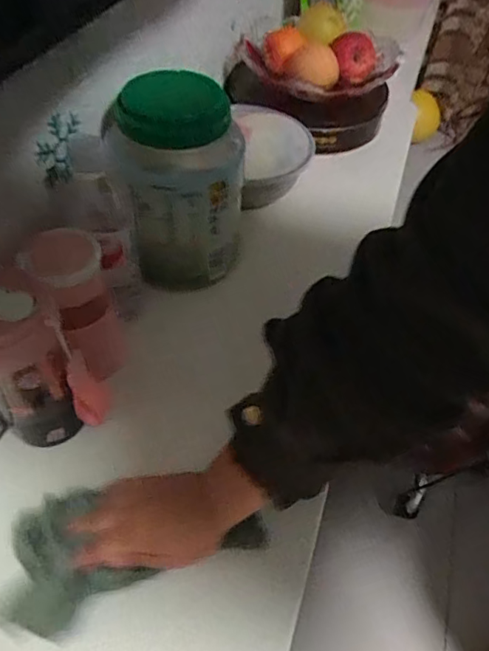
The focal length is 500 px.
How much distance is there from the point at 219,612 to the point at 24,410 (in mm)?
238

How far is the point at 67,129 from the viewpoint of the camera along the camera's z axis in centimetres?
49.2

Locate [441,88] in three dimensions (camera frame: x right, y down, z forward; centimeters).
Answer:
(73.3, -88.1, 184.6)

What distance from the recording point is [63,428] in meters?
0.47

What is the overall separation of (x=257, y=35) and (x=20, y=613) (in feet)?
3.47

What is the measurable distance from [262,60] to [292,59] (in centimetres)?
5.5

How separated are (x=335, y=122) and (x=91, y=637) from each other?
81.0cm

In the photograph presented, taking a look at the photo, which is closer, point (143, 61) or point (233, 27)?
point (143, 61)

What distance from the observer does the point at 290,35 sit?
873 millimetres

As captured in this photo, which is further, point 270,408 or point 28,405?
point 28,405

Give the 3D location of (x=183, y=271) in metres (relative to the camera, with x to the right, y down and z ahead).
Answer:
(-0.076, -0.066, 0.616)

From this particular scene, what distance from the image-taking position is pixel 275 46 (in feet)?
2.84

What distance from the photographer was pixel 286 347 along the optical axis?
1.102 feet

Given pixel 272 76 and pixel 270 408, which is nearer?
pixel 270 408

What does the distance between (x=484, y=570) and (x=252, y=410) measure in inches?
32.59

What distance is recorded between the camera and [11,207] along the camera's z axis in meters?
0.47

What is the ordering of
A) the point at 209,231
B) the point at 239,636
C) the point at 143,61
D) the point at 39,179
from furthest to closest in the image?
1. the point at 143,61
2. the point at 209,231
3. the point at 39,179
4. the point at 239,636

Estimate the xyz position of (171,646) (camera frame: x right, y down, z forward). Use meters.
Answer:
(-0.059, 0.257, 0.397)

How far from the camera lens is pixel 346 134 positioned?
0.87 metres

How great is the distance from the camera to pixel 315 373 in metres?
0.32

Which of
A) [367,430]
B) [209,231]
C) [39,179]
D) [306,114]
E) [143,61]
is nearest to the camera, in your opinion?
[367,430]

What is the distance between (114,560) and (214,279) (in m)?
0.36

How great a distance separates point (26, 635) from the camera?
38.6cm
